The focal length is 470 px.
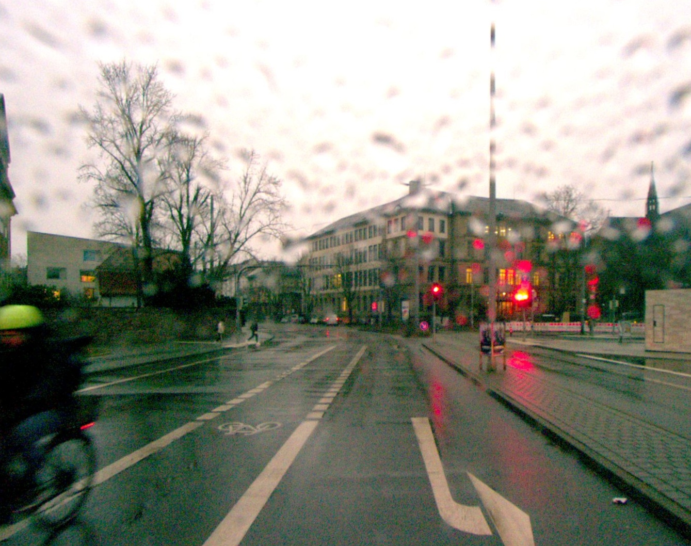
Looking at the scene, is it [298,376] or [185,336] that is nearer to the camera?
[298,376]

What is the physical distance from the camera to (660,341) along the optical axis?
19.5m

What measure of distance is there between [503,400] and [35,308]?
2611cm

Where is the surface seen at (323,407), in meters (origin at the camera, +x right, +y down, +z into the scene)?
(-0.38, 2.57, 8.77)

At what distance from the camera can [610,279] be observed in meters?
63.3

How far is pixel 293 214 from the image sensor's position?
122 ft

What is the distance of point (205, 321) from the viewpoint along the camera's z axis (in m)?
36.5

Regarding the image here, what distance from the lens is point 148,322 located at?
31323mm

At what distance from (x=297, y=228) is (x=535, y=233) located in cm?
4892

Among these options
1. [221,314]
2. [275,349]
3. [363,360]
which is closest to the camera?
[363,360]

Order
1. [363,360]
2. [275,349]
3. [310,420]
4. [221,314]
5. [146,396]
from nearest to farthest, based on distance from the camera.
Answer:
[310,420], [146,396], [363,360], [275,349], [221,314]

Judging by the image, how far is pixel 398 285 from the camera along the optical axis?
71.2 m

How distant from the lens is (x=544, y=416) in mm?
6700

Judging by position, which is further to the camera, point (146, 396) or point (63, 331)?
point (63, 331)

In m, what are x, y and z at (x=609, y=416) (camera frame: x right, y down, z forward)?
(3.97, 2.14, 6.55)

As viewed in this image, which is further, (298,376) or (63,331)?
(63,331)

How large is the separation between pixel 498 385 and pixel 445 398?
1533mm

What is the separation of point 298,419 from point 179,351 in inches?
703

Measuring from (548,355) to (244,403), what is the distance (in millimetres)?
14827

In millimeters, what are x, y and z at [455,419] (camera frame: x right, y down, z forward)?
(1836, 2400, 7344)

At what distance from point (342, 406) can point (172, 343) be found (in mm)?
24239

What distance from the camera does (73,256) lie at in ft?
273

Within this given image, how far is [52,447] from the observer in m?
3.25
